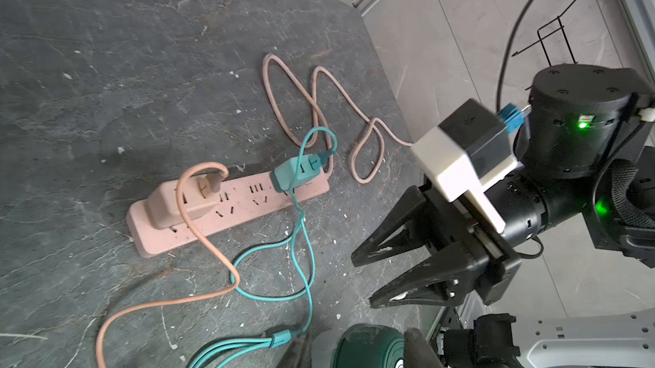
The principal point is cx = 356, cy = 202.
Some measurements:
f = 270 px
Tell me where the pink power strip is, measured from the fingertips: x, y, z in cm, camera axes x right, y down, z forward.
Answer:
(-11.6, -4.7, 20.3)
Provide the 3D position vector of the plug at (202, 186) in the camera's frame, axes x right, y down, z forward, in cm.
Answer:
(-12.0, -0.6, 21.2)
